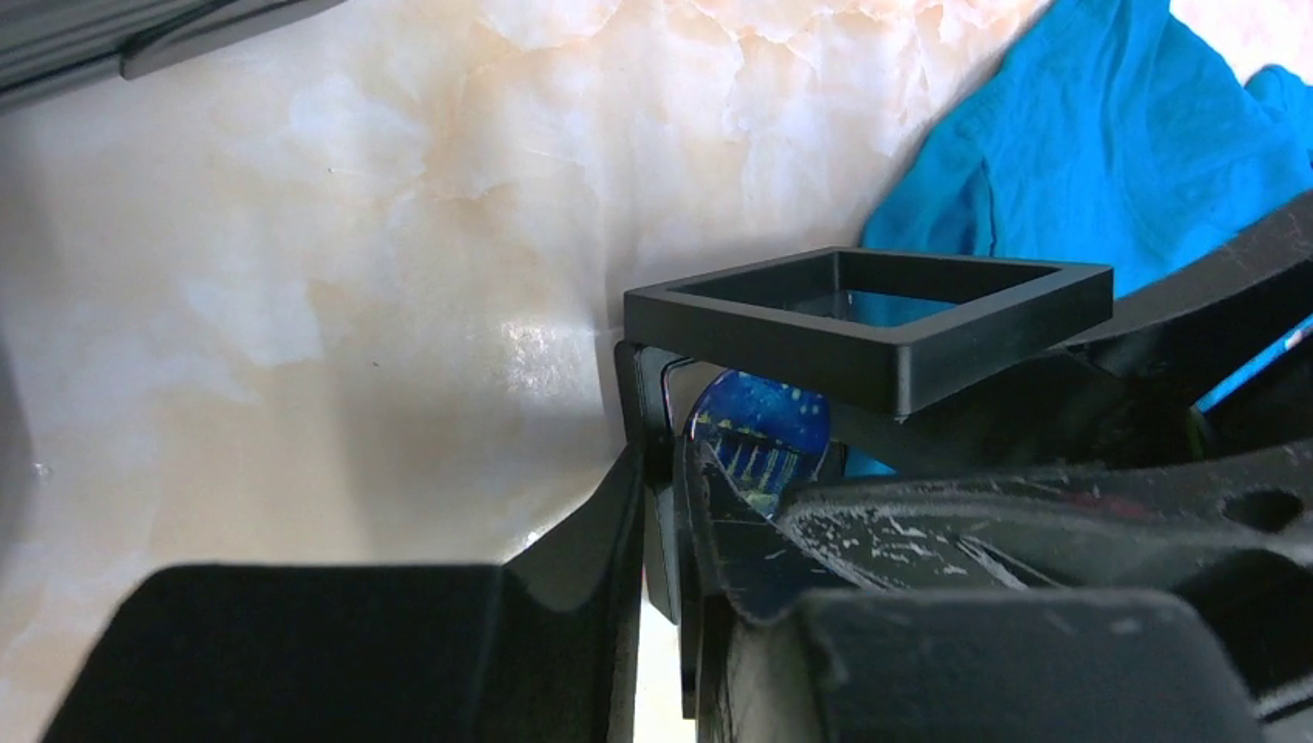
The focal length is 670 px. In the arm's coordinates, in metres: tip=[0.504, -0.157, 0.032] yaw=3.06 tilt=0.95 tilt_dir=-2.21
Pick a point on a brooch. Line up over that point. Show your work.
Brooch: at (759, 434)
Going straight down, the gripper lands at: (667, 458)
Gap right in the image ≈ 0.023 m
Gap up in the image ≈ 0.003 m
Image right, in the arm's axes = (cos(yaw), sin(yaw)) = (cos(3.06), sin(3.06)) = (-0.997, 0.082)
Image up, in the arm's axes = (-sin(yaw), cos(yaw)) = (-0.082, -0.997)
Move = gap right × image right + gap up × image up = 0.023 × (-0.997, 0.082) + 0.003 × (-0.082, -0.997) = (-0.023, -0.001) m
Target = tip + move = (0.504, -0.157) + (-0.023, -0.001) = (0.481, -0.158) m
Distance to move = √((-0.023)² + (-0.001)²) = 0.023 m
Already lined up (within 0.02 m)? 0.023 ≥ 0.02, so no
